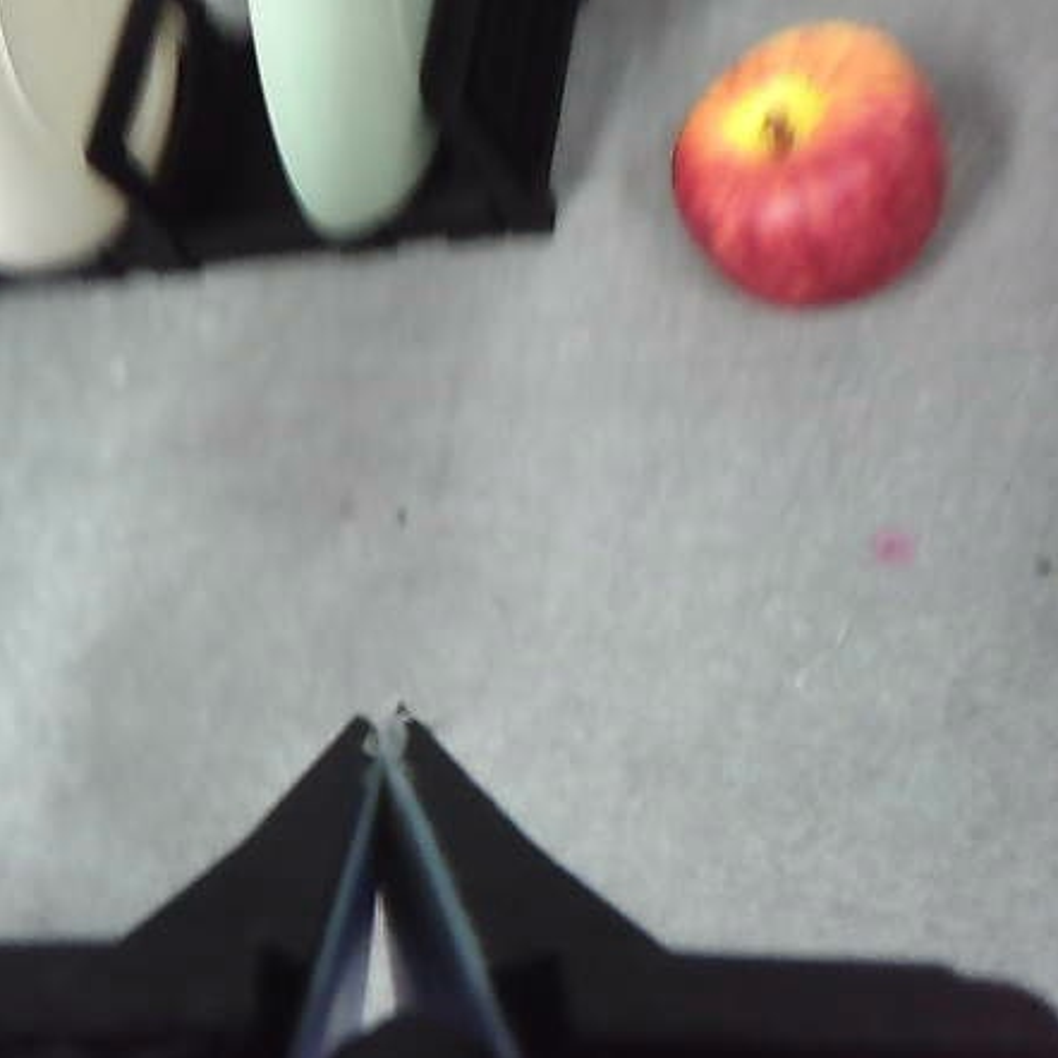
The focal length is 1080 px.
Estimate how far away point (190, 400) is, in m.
0.458
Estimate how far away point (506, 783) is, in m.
0.338
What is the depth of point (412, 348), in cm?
40.8
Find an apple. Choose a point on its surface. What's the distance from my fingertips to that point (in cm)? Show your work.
Where the fingertips would meet: at (396, 738), depth ≈ 13.4 cm
Apple: at (810, 163), depth ≈ 28.5 cm
Ahead = object depth - fingertip depth = 28.5 - 13.4 = 15.1 cm
Right of the fingertips ≈ 10.9 cm
Down from the fingertips ≈ -12.2 cm
Distance = √(ahead² + right² + down²) = √(15.1² + 10.9² + (-12.2)²) = 22.3 cm
